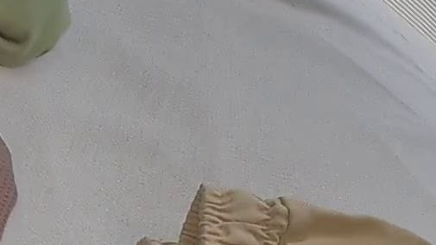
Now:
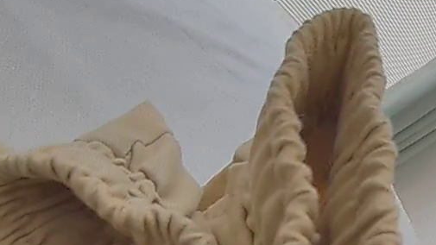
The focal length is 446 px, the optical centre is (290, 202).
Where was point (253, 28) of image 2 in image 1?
out of view
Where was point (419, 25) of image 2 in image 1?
out of view
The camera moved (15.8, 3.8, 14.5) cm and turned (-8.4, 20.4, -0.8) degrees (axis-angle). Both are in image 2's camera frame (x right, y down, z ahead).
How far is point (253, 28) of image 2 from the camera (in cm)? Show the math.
Same point in image 1: out of view, so can't triangulate
Depth: about 83.1 cm
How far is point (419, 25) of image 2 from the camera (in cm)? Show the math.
Same point in image 1: out of view, so can't triangulate
Depth: about 155.0 cm
